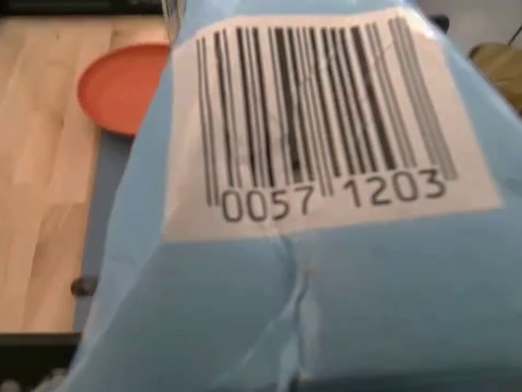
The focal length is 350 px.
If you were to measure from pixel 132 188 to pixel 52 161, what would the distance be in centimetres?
45.1

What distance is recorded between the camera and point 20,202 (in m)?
0.40

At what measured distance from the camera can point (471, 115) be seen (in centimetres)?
6.4

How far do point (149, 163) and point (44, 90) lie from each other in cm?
56.3

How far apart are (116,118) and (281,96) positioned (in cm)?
46.5

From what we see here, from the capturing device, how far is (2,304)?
1.105 feet

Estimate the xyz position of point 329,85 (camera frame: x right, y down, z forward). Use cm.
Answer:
(1.2, -2.0, 6.6)

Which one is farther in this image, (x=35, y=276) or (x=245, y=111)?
(x=35, y=276)

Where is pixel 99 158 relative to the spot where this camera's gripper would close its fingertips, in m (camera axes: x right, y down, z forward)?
(-0.216, -0.068, 0.341)

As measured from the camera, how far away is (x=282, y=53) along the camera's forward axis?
68 millimetres

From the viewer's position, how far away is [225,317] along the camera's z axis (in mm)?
53

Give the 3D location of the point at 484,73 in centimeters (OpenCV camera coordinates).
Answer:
(23.6, -12.9, 38.3)

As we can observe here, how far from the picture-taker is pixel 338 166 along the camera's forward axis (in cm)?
6.1

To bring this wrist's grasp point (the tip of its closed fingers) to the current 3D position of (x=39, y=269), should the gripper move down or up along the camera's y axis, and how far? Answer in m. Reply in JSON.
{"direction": "down", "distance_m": 0.059}

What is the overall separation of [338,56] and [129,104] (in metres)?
0.48

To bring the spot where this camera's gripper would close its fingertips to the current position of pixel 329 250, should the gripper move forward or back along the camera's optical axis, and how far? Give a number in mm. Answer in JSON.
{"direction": "back", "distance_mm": 53}

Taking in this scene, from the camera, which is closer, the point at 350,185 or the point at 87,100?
the point at 350,185

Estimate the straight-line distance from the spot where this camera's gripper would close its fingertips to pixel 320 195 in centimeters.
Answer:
5.4

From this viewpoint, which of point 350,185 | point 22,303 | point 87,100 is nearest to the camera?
point 350,185

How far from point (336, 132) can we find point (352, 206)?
0.045ft

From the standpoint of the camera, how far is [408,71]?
6.7 centimetres

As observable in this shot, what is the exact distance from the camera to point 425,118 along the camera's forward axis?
0.209 feet

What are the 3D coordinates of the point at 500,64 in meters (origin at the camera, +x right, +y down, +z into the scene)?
(0.258, -0.142, 0.392)

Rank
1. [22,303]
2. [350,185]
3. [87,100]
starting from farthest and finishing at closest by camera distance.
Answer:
[87,100] → [22,303] → [350,185]

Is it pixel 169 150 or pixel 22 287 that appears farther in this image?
pixel 22 287

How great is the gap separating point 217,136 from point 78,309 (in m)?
0.35

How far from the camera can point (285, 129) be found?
63 mm
